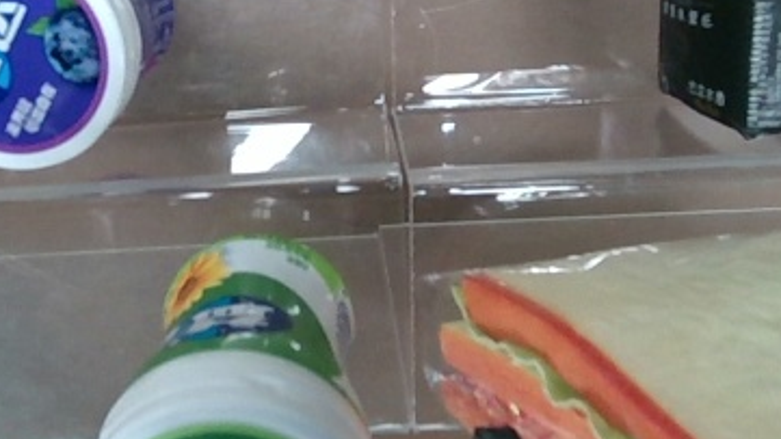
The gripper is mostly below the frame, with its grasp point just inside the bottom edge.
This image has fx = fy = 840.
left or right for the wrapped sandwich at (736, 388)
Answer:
Going by the photo, right.
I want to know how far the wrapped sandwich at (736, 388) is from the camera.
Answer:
I'd estimate 0.158m.
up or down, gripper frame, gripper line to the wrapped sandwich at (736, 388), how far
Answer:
Jog 0.008m up.
